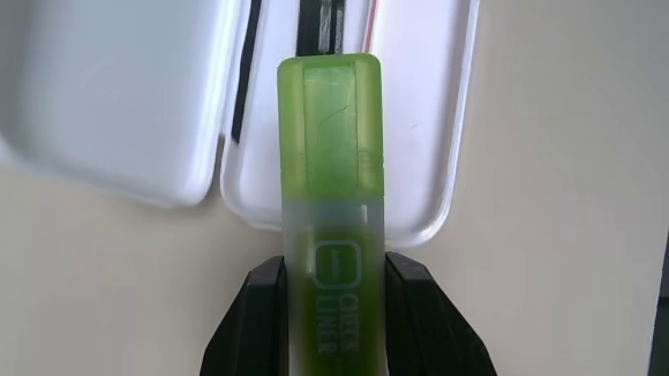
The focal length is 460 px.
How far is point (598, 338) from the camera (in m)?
0.153
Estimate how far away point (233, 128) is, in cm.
17.8
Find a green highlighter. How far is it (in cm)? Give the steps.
Pixel: (329, 94)
Edges: (285, 255), (383, 252)
Apparent size = √((383 - 285)² + (255 - 252)²) = 98 px
Actual size ≈ 2.4 cm
Depth = focal length · actual size / apparent size = 460 · 2.4 / 98 = 11.3 cm
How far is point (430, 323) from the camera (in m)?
0.089
